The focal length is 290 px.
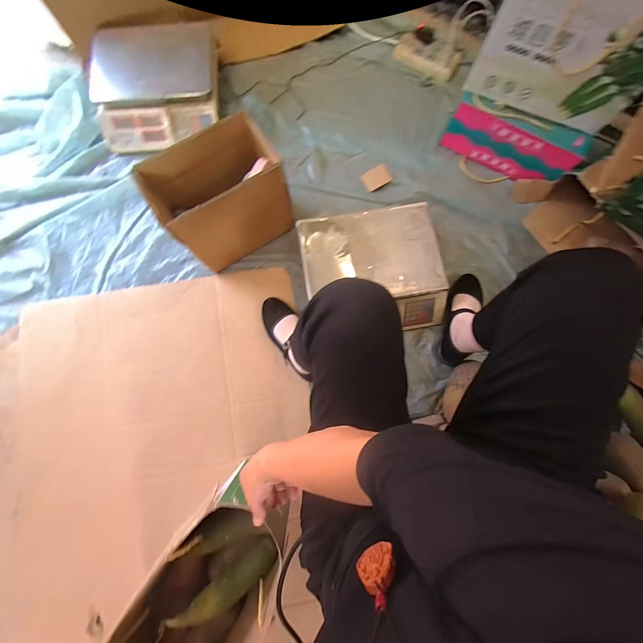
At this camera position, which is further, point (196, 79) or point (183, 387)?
point (196, 79)

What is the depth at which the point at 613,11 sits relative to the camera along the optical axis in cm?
54.4

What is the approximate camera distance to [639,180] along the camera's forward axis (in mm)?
503

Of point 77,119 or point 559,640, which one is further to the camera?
point 77,119

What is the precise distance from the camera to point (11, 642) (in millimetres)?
640

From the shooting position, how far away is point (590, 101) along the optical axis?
678mm

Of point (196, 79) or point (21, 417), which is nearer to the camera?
point (21, 417)

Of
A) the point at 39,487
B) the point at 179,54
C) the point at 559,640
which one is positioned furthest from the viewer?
the point at 179,54

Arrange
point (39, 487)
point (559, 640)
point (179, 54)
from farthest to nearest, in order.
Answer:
point (179, 54) → point (39, 487) → point (559, 640)

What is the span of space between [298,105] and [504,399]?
0.986m

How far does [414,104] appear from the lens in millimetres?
911

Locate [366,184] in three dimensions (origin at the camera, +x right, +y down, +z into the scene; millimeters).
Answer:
(132, -399, 848)

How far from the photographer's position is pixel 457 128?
0.817 meters

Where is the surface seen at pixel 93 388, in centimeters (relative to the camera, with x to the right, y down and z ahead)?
(-57.6, 16.9, 73.7)

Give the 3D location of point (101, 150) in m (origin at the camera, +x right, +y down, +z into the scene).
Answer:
(-0.637, -0.495, 0.845)

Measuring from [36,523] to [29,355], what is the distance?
1.304ft

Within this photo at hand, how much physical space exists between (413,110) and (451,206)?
1.119 feet

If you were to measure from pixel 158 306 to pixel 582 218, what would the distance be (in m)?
1.201

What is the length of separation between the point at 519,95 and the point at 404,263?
50.2 centimetres

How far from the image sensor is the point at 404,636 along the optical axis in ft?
0.561

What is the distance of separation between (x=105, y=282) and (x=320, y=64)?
0.944m

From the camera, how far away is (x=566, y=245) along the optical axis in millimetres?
824

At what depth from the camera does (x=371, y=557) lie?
247 mm
